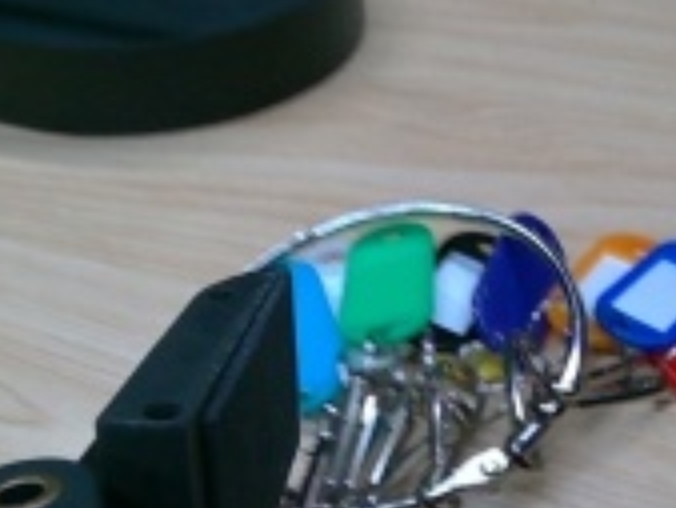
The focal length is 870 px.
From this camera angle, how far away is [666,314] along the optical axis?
0.632 ft

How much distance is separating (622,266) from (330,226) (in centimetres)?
7.3

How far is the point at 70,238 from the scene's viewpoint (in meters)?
0.24

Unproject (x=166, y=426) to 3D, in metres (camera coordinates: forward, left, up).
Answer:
(0.071, 0.013, -0.014)

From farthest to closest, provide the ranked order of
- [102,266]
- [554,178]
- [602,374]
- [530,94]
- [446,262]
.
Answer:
[530,94] > [554,178] > [102,266] > [446,262] > [602,374]

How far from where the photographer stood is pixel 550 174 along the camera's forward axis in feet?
0.83

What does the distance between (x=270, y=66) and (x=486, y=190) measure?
0.08 m

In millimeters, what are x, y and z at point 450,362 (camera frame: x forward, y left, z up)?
(181, -24, -23)

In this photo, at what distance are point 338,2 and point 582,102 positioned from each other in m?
0.09

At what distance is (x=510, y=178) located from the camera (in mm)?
253

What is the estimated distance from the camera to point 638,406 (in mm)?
183

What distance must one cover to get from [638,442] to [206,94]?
0.545 feet

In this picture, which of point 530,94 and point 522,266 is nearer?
point 522,266

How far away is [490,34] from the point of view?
0.32 m

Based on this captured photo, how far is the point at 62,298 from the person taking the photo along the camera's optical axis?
8.75 inches

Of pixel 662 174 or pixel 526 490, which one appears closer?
pixel 526 490

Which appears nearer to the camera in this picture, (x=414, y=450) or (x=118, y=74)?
(x=414, y=450)

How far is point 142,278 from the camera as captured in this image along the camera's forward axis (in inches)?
8.93

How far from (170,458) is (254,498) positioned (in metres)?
0.01

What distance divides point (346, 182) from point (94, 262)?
0.235 ft

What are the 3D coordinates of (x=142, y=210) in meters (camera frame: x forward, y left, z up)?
(0.249, 0.053, 0.012)

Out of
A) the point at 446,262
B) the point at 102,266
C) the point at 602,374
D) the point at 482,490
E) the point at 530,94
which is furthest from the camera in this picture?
the point at 530,94

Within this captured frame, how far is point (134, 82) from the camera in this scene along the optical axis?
266mm
